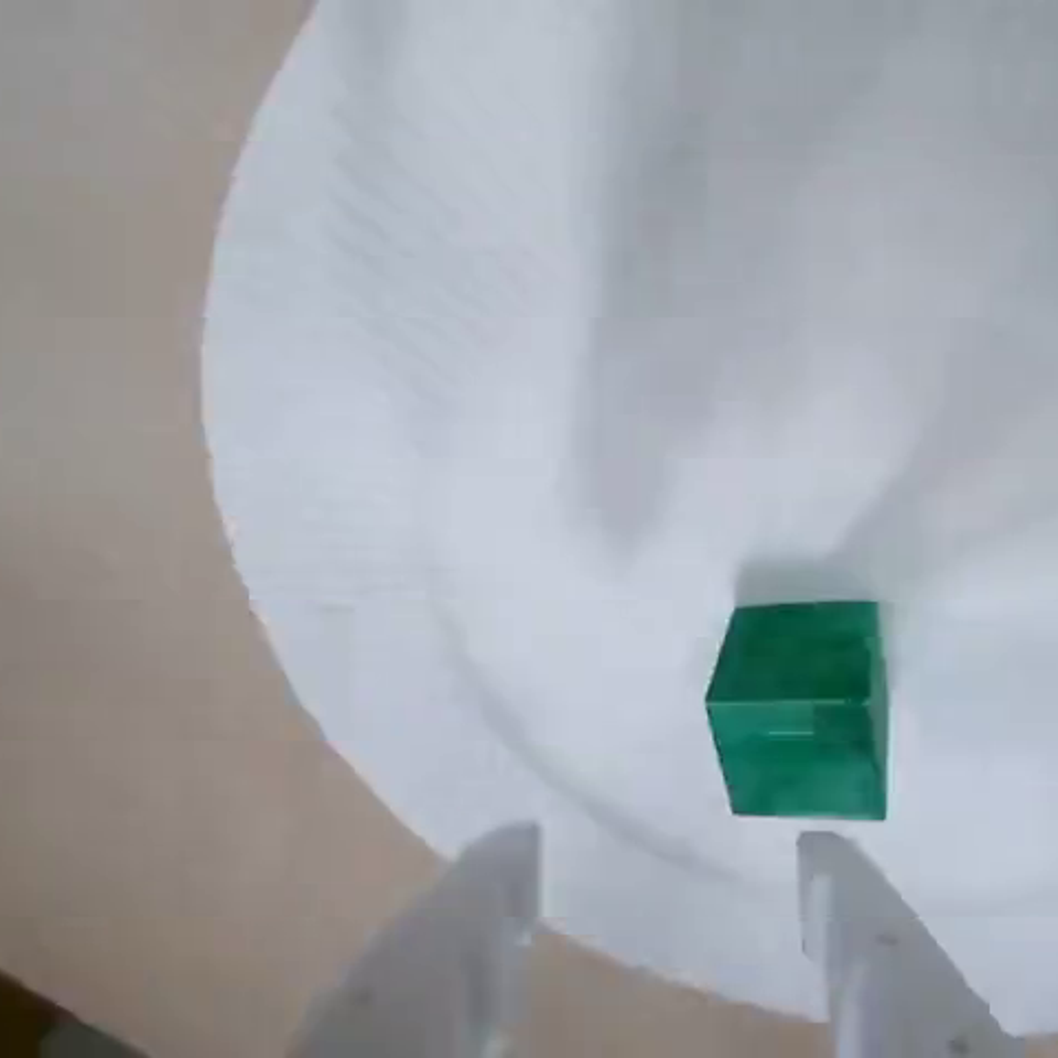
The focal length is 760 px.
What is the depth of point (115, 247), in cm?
12.1
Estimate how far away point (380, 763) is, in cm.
16.2
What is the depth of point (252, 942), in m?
0.233
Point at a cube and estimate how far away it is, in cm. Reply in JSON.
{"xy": [796, 695], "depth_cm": 9.6}
